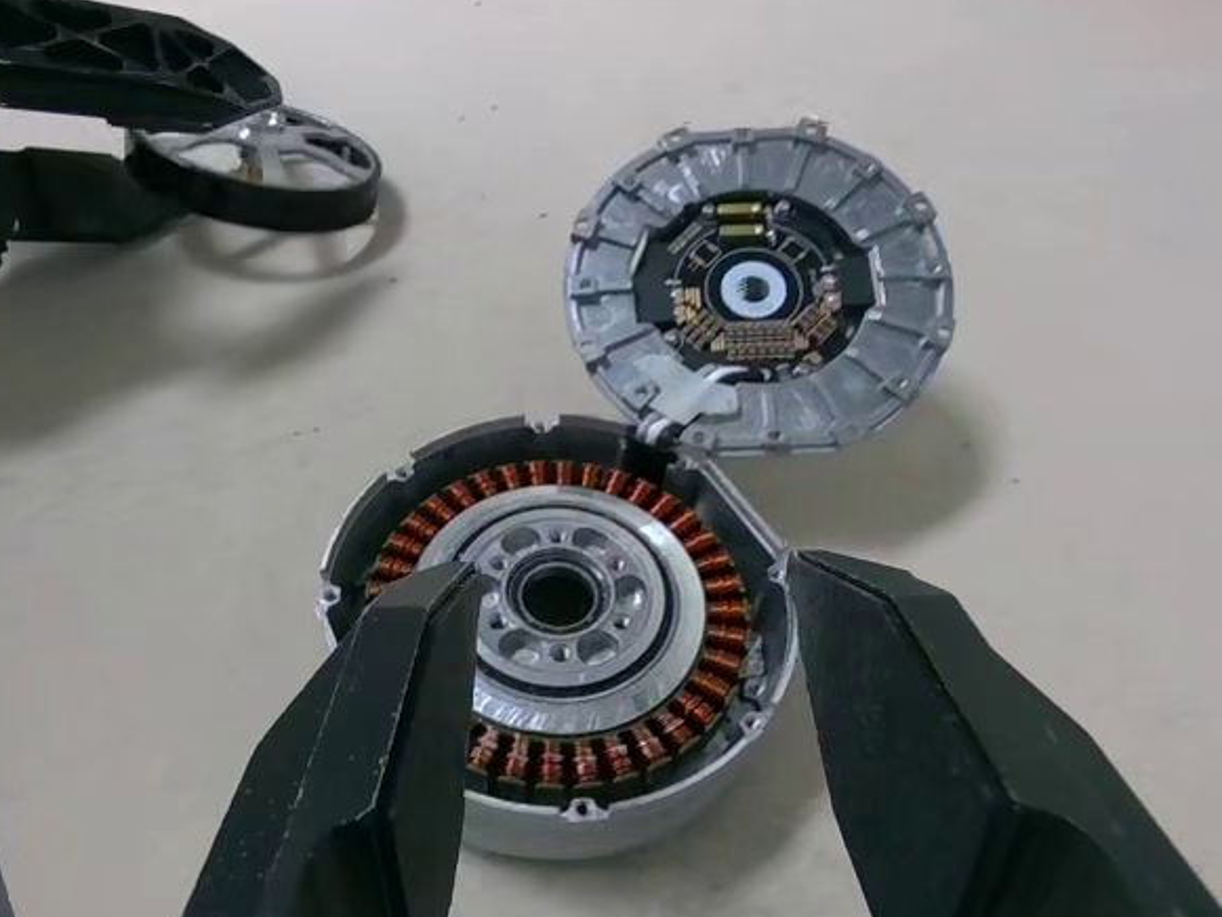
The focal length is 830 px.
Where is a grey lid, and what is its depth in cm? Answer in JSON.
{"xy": [854, 390], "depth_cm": 19.2}
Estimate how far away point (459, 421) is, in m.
0.230
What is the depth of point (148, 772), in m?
0.163
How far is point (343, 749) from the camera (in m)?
0.068
